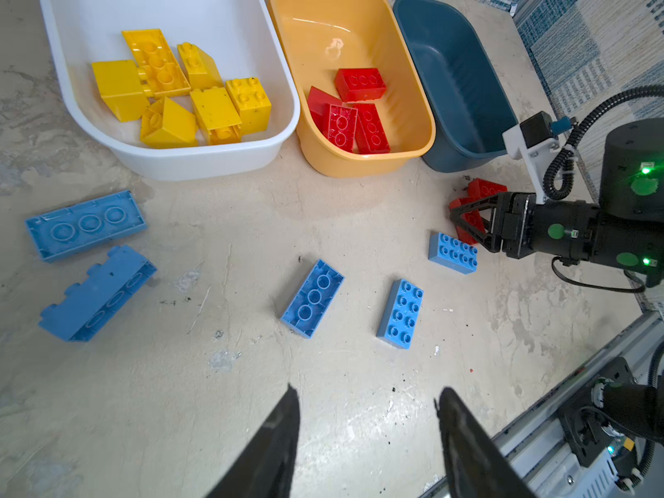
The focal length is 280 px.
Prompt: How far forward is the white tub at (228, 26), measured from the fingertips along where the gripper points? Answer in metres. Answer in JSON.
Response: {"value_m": 0.328}

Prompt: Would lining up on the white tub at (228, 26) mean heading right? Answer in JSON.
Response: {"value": false}

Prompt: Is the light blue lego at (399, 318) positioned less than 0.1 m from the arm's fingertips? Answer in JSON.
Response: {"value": false}

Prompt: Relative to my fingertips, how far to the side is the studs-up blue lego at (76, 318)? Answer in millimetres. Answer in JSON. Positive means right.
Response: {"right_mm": -192}

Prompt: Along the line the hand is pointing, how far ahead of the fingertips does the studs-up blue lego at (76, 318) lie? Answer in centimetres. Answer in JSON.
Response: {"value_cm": 7.8}

